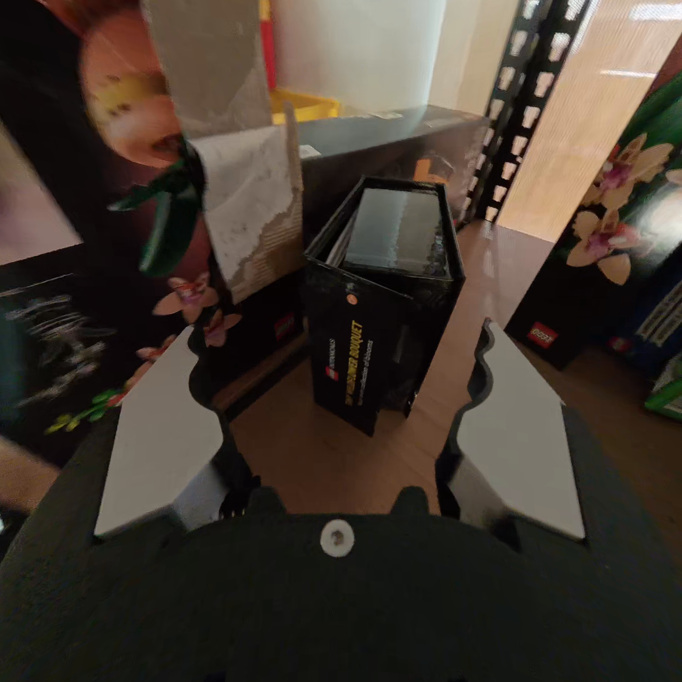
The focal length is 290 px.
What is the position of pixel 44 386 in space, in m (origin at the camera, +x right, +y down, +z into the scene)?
(-0.140, 0.022, 0.135)

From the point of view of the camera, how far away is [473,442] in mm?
71

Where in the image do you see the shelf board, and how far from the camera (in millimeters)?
(332, 461), 199 millimeters

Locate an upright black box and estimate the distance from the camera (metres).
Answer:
(384, 332), 0.140 metres

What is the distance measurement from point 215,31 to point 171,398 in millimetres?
116

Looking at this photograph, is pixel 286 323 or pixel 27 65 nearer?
pixel 27 65

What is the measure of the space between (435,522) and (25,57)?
0.513 ft

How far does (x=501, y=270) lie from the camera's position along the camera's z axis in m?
0.363

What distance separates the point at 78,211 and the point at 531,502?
0.168 metres

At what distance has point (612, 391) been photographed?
24.3 centimetres

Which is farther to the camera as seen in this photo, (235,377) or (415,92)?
(415,92)

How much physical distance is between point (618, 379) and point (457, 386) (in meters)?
0.146

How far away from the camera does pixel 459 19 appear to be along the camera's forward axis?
1.193ft

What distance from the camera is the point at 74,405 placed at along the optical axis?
0.149 m

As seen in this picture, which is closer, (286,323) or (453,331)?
(286,323)

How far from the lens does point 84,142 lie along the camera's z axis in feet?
0.321

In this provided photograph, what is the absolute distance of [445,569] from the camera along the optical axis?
0.046m

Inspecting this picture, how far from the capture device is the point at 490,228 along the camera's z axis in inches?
17.17

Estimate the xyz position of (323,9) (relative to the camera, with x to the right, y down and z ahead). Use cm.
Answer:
(-3.0, -55.1, 47.5)
